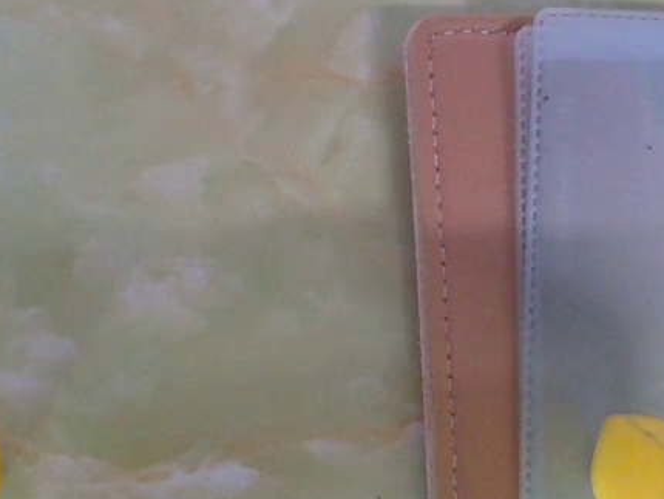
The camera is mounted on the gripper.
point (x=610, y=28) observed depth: 10.1 cm
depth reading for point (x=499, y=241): 10.0 cm
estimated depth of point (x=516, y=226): 10.0 cm
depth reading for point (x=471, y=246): 9.9 cm
